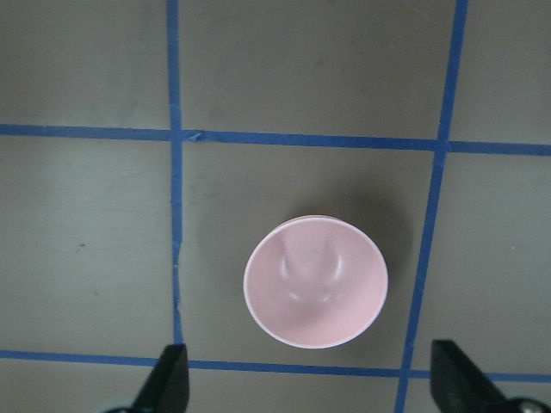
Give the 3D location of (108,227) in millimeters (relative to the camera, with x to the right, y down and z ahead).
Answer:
(-158, 19, 377)

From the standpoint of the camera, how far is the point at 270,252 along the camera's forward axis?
1.209 ft

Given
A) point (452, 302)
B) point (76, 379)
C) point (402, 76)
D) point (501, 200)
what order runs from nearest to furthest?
point (402, 76), point (501, 200), point (452, 302), point (76, 379)

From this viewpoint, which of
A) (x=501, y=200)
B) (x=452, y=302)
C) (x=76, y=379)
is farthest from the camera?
(x=76, y=379)

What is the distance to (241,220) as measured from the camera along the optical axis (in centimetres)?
37.3

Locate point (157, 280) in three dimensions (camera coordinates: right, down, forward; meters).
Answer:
(-0.116, 0.072, 0.391)

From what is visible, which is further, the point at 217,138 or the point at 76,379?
the point at 76,379

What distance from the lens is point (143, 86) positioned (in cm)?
34.2

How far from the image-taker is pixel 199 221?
374 mm

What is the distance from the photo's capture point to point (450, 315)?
0.394 metres

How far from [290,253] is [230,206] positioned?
0.071 m

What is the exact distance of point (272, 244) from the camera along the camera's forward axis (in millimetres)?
369

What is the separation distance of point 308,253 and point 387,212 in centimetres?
8.2

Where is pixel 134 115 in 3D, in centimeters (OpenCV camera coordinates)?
(-12.4, -8.0, 34.8)

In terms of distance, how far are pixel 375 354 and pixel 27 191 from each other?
1.224 ft

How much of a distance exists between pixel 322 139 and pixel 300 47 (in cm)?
7.8

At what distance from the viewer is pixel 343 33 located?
12.85 inches

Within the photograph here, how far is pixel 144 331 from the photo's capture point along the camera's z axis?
40.7cm

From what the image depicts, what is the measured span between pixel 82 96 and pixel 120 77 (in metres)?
0.039

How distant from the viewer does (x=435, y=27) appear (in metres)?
0.323

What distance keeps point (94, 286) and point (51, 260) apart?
1.87 inches

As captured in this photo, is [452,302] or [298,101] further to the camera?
[452,302]
